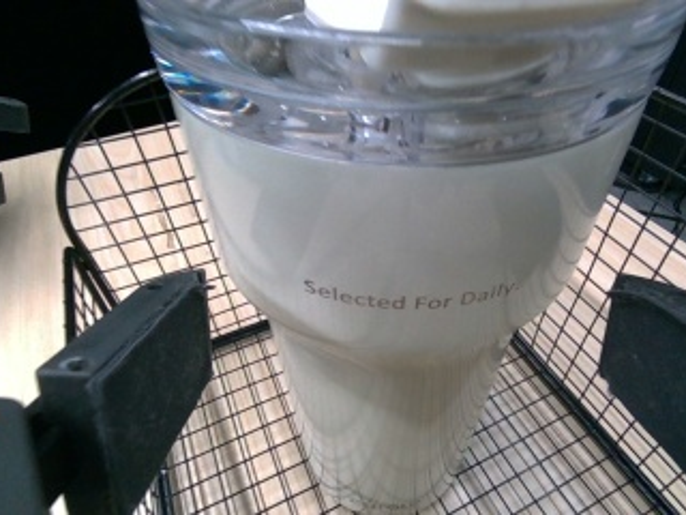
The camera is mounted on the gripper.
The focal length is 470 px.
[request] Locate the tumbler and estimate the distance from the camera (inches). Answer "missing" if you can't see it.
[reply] (389, 247), 3.1 inches
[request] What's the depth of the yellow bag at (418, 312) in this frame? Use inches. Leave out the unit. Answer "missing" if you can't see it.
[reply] missing
